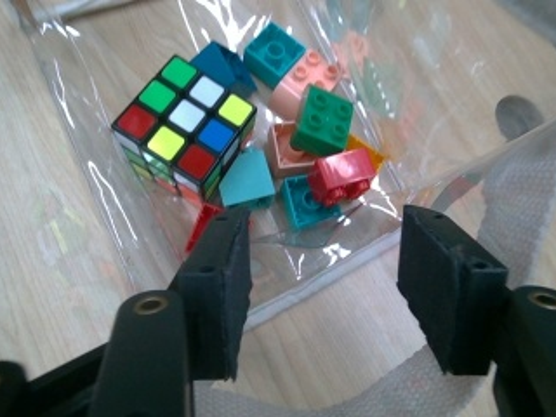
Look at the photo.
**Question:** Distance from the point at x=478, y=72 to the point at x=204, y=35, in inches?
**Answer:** 9.2

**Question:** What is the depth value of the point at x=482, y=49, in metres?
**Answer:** 0.329

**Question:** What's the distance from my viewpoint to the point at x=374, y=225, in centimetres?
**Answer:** 26.7

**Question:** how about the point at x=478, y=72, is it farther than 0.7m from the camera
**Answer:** No

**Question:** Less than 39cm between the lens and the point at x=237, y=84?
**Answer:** Yes

